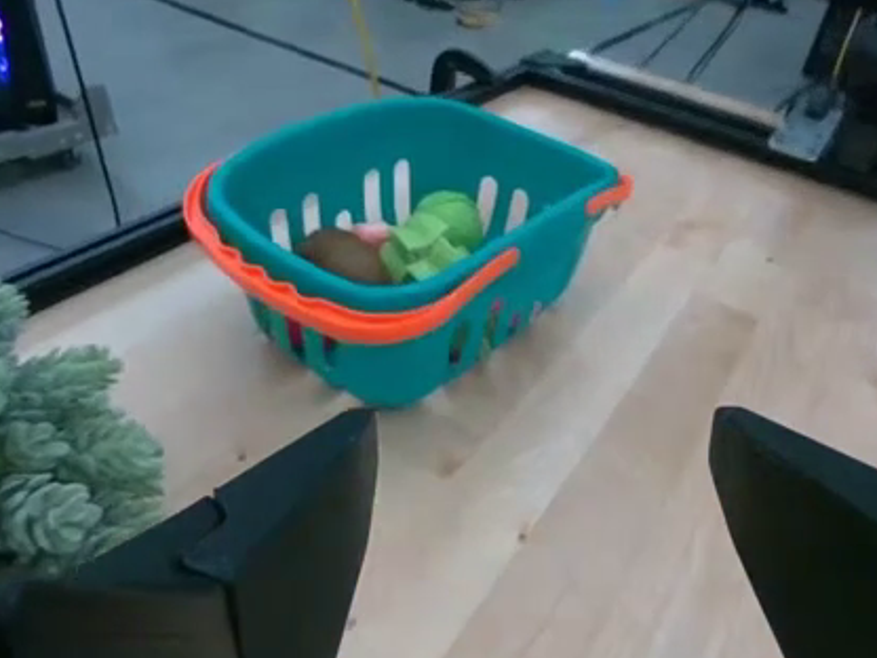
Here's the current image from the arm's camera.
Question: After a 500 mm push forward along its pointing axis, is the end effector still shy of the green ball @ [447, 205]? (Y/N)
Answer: N

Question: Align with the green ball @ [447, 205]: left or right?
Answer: left

